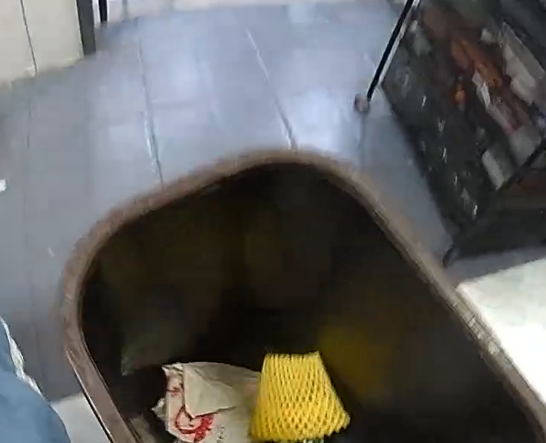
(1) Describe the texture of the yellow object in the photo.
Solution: Net-like mesh
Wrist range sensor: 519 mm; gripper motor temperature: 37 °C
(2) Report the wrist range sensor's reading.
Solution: 519 mm
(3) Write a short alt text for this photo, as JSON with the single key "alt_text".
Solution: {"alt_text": "View down into a dark bin holding a crumpled wrapper and a yellow mesh sleeve, on a grey tiled floor."}
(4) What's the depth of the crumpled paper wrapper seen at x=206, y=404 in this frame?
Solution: roughly 470 millimetres
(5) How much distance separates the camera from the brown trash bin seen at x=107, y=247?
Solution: roughly 260 millimetres
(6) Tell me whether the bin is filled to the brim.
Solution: No, the bin is mostly empty.
